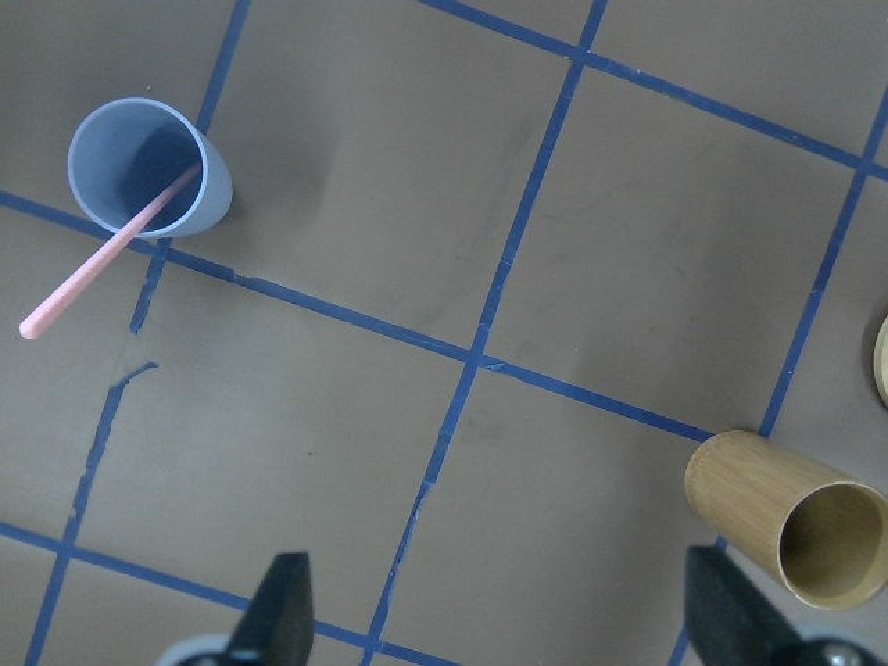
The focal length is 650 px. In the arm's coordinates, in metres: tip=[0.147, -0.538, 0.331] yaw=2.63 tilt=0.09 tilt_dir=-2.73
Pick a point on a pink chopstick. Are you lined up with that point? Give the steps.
Pink chopstick: pixel (81, 278)
Where the gripper would land: (440, 392)
Gap right in the image: about -0.184 m
Gap up in the image: about 0.083 m
Image right, in the arm's axes = (cos(yaw), sin(yaw)) = (cos(2.63), sin(2.63)) = (-0.872, 0.490)
Image up, in the arm's axes = (-sin(yaw), cos(yaw)) = (-0.490, -0.872)
Move = gap right * image right + gap up * image up = -0.184 * (-0.872, 0.490) + 0.083 * (-0.490, -0.872) = (0.120, -0.163) m
Goal = tip + move = (0.147, -0.538) + (0.120, -0.163) = (0.267, -0.701) m
Distance to move = sqrt(0.120^2 + (-0.163)^2) = 0.202 m
Lined up (within 0.02 m)? 0.202 >= 0.02, so no
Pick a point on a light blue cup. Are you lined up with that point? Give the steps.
Light blue cup: pixel (133, 144)
Where the gripper would land: (440, 392)
Gap right in the image: about -0.199 m
Gap up in the image: about 0.175 m
Image right, in the arm's axes = (cos(yaw), sin(yaw)) = (cos(2.63), sin(2.63)) = (-0.872, 0.490)
Image up, in the arm's axes = (-sin(yaw), cos(yaw)) = (-0.490, -0.872)
Move = gap right * image right + gap up * image up = -0.199 * (-0.872, 0.490) + 0.175 * (-0.490, -0.872) = (0.088, -0.250) m
Goal = tip + move = (0.147, -0.538) + (0.088, -0.250) = (0.235, -0.788) m
Distance to move = sqrt(0.088^2 + (-0.250)^2) = 0.265 m
Lined up (within 0.02 m)? 0.265 >= 0.02, so no
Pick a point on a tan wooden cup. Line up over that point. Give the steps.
Tan wooden cup: pixel (806, 521)
Where the gripper would land: (440, 392)
Gap right in the image: about 0.257 m
Gap up in the image: about -0.093 m
Image right, in the arm's axes = (cos(yaw), sin(yaw)) = (cos(2.63), sin(2.63)) = (-0.872, 0.490)
Image up, in the arm's axes = (-sin(yaw), cos(yaw)) = (-0.490, -0.872)
Move = gap right * image right + gap up * image up = 0.257 * (-0.872, 0.490) + (-0.093) * (-0.490, -0.872) = (-0.179, 0.207) m
Goal = tip + move = (0.147, -0.538) + (-0.179, 0.207) = (-0.032, -0.331) m
Distance to move = sqrt((-0.179)^2 + 0.207^2) = 0.274 m
Lined up before moving (within 0.02 m)? 0.274 >= 0.02, so no
